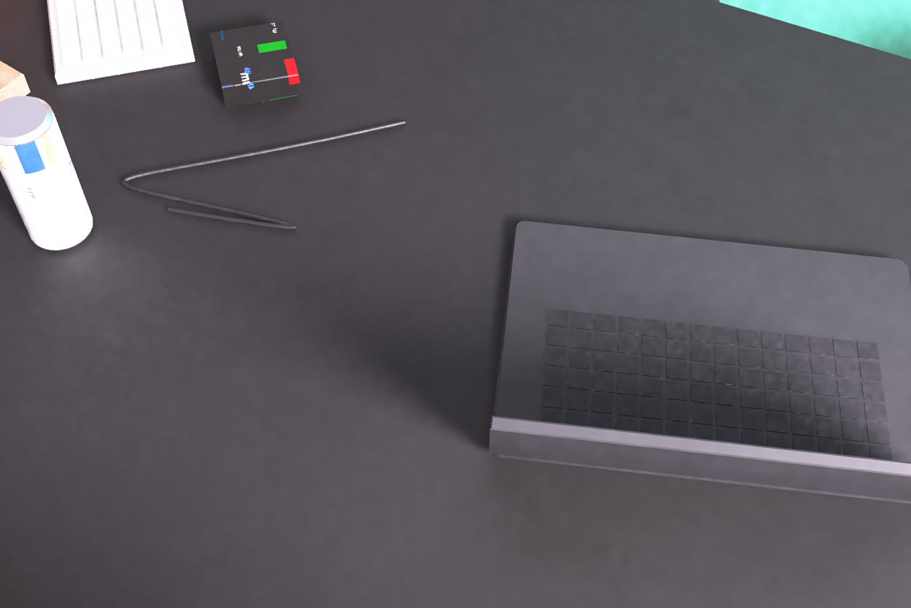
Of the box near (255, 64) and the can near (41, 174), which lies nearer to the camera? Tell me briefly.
The can is closest.
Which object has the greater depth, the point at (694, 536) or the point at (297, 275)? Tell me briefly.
The point at (297, 275).
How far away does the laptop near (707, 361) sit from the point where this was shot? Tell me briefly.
The depth is 87.4cm.
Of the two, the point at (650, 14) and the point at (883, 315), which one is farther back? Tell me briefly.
My answer is the point at (650, 14).
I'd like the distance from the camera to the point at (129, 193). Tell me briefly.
Looks like 98.1cm.
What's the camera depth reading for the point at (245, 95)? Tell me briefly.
About 103.9cm.
